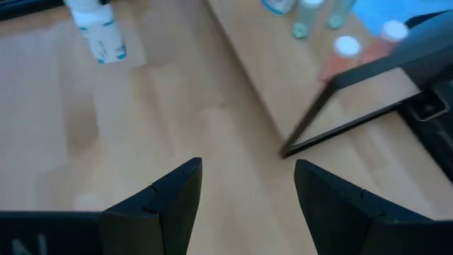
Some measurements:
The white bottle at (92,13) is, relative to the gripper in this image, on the left.
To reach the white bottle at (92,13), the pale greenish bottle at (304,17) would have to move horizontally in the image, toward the left.
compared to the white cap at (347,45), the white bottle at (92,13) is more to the left in this shot.
